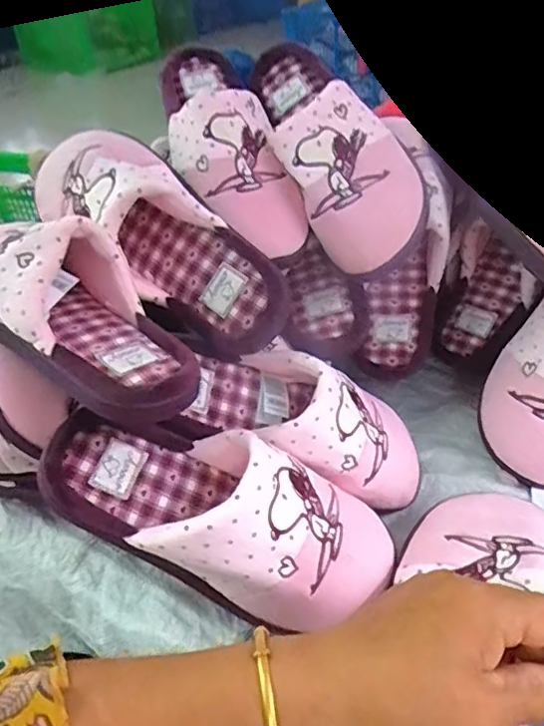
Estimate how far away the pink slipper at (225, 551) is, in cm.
36.9
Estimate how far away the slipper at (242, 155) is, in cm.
49.9
